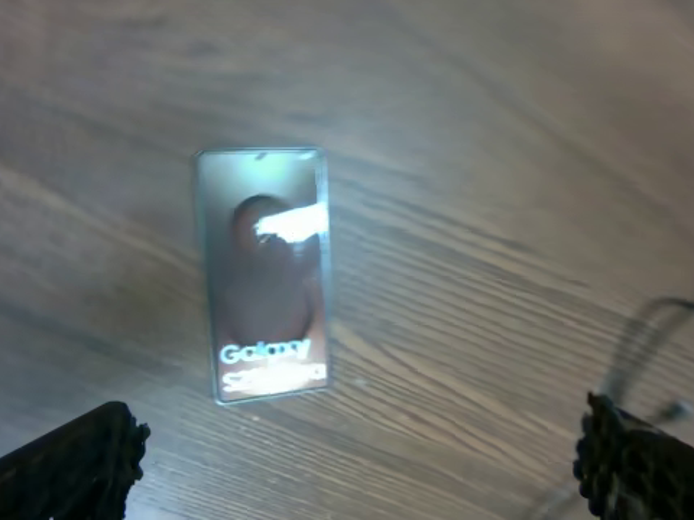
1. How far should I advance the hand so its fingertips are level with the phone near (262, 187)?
0.217 metres
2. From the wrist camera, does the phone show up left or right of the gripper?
Left
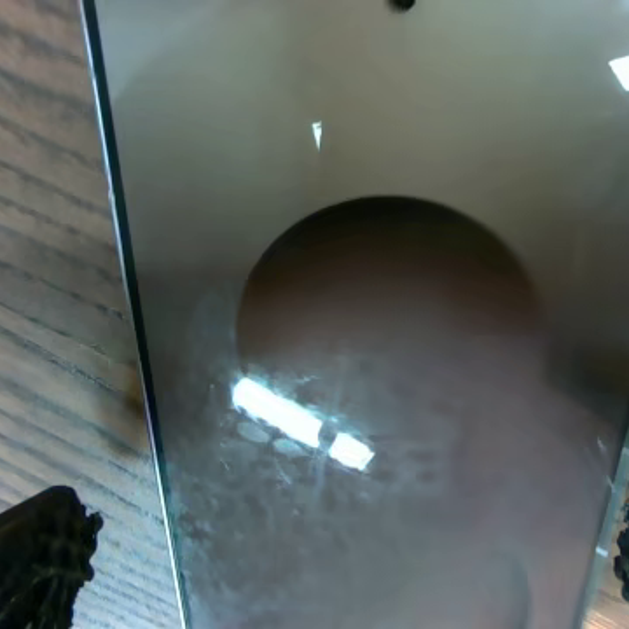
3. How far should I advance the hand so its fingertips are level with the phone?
0.015 metres
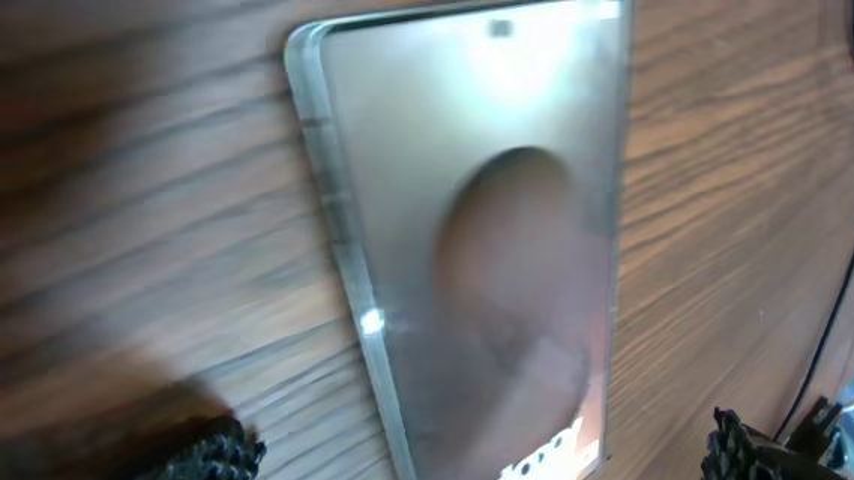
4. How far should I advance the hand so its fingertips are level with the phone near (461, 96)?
0.027 metres
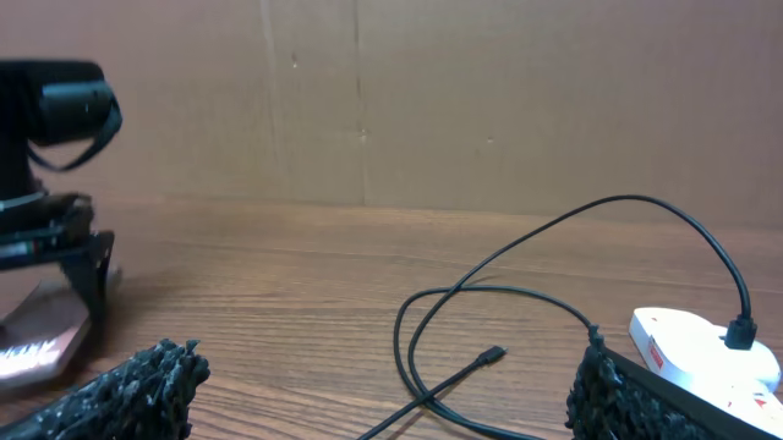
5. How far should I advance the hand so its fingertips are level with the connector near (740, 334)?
0.137 metres
